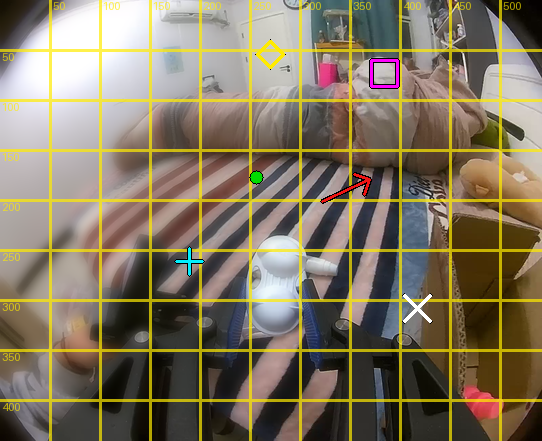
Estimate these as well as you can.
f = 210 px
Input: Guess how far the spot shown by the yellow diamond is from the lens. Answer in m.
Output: 2.370 m.
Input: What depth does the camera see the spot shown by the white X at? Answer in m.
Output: 0.169 m.
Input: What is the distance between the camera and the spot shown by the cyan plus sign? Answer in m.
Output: 0.359 m.
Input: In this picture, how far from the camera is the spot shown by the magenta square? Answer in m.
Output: 0.380 m.
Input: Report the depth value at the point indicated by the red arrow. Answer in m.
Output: 0.531 m.
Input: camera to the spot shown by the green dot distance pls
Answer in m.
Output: 0.595 m.
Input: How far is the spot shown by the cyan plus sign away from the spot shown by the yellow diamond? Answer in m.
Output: 3.442 m.
